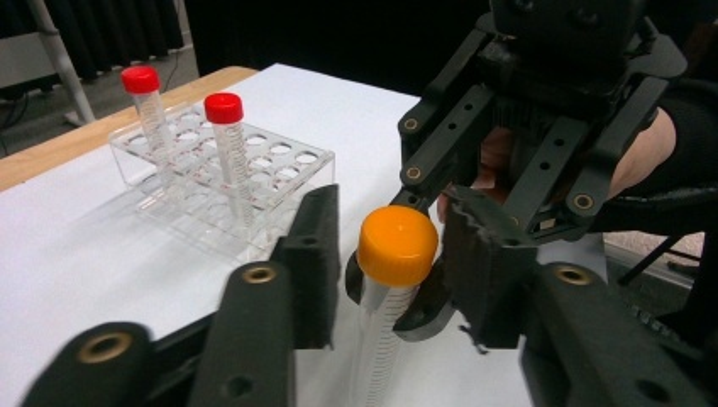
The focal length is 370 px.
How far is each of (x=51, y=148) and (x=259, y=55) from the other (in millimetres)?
1133

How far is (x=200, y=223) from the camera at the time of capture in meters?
0.31

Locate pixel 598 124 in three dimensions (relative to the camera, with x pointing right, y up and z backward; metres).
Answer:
(0.083, 0.028, -0.127)

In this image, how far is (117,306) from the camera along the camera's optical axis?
24.6 cm

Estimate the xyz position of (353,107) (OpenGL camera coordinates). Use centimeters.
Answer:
(-0.8, 13.2, -50.5)

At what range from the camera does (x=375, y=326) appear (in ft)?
0.37

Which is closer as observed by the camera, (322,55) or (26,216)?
(26,216)

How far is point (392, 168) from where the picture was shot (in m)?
0.40

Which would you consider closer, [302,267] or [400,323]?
[302,267]

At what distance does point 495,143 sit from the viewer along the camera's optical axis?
0.590 ft

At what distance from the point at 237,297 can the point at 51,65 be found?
1.89 metres

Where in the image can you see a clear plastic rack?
(280,167)

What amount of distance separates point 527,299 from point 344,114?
17.40 inches

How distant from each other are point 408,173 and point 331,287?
0.07m

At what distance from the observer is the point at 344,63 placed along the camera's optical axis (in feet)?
3.68

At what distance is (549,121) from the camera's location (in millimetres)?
138

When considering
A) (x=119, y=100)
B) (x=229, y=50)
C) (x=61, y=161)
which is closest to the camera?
(x=61, y=161)

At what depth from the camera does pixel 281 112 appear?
480mm
